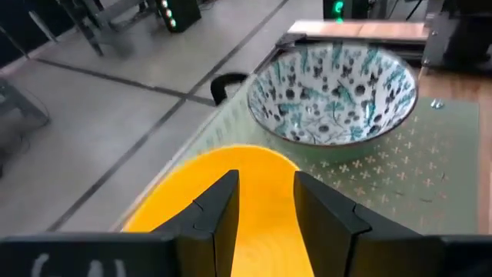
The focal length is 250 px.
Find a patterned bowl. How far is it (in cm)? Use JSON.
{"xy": [332, 95], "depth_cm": 23.6}
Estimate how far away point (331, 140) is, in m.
0.22
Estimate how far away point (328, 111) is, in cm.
23.5
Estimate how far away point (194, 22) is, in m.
3.62
